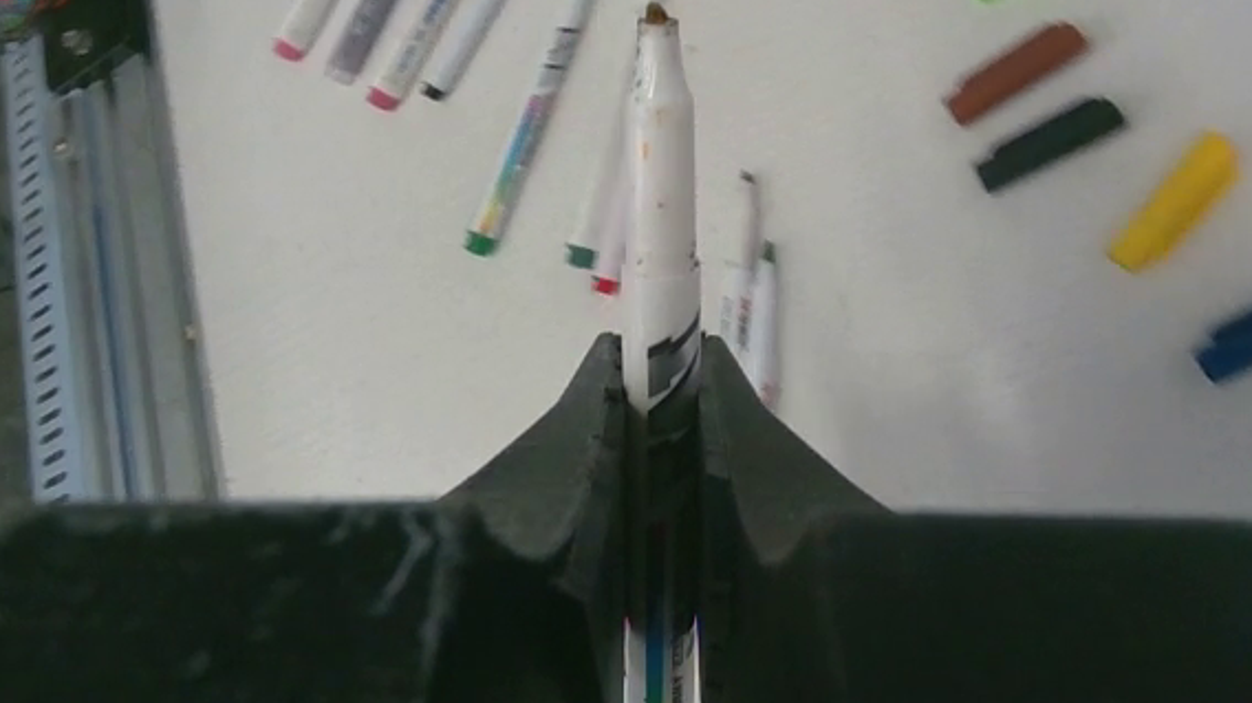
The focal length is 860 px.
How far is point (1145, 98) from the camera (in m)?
0.245
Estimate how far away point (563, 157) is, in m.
0.319
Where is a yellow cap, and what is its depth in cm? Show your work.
Pixel: (1206, 170)
Endpoints: (1126, 269), (1228, 144)
Size in the image = sqrt((1228 - 1126)^2 + (269 - 144)^2) = 161 px
Physical size ≈ 4.2 cm
Distance = focal length * physical size / size in the image = 860 * 4.2 / 161 = 22.4 cm
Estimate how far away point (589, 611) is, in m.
0.068
